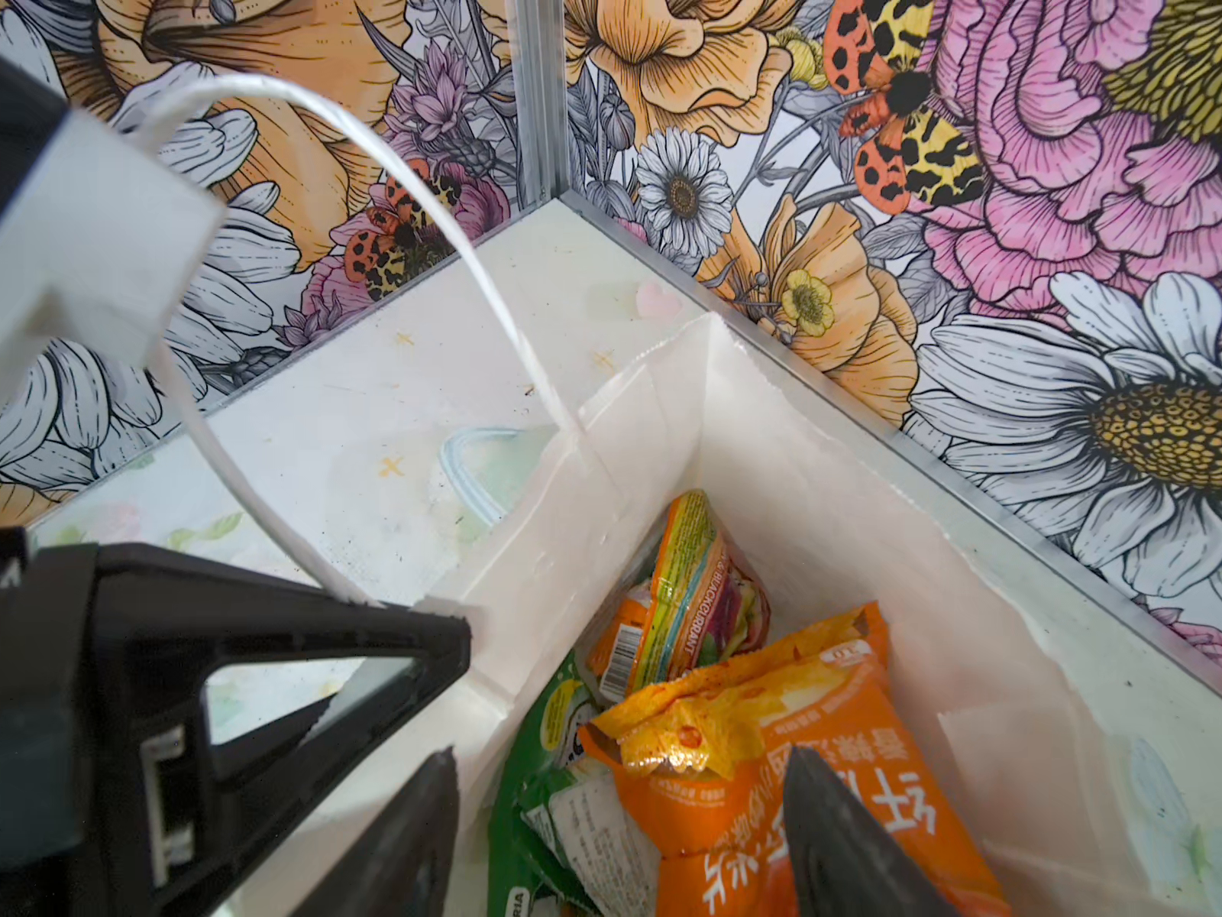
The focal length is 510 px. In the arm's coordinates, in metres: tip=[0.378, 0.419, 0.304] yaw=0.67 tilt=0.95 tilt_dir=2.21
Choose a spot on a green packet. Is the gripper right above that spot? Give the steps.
Green packet: pixel (526, 873)
Where the gripper would land: (602, 778)
Gap right in the picture ≈ -0.031 m
Gap up in the picture ≈ -0.033 m
Picture right, in the arm's axes = (cos(yaw), sin(yaw)) = (cos(0.67), sin(0.67)) = (0.784, 0.621)
Picture up, in the arm's axes = (-sin(yaw), cos(yaw)) = (-0.621, 0.784)
Move = gap right × picture right + gap up × picture up = -0.031 × (0.784, 0.621) + (-0.033) × (-0.621, 0.784) = (-0.004, -0.045) m
New position = tip + move = (0.378, 0.419) + (-0.004, -0.045) = (0.374, 0.374) m
Length of the move = √((-0.004)² + (-0.045)²) = 0.045 m
Lined up (within 0.02 m)? 0.045 ≥ 0.02, so no
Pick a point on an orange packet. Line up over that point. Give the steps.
Orange packet: pixel (694, 743)
Where the gripper would land: (602, 778)
Gap right in the picture ≈ 0.034 m
Gap up in the picture ≈ 0.010 m
Picture right, in the arm's axes = (cos(yaw), sin(yaw)) = (cos(0.67), sin(0.67)) = (0.784, 0.621)
Picture up, in the arm's axes = (-sin(yaw), cos(yaw)) = (-0.621, 0.784)
Move = gap right × picture right + gap up × picture up = 0.034 × (0.784, 0.621) + 0.010 × (-0.621, 0.784) = (0.020, 0.029) m
New position = tip + move = (0.378, 0.419) + (0.020, 0.029) = (0.398, 0.448) m
Length of the move = √(0.020² + 0.029²) = 0.035 m
Lined up before the move (within 0.02 m)? 0.035 ≥ 0.02, so no
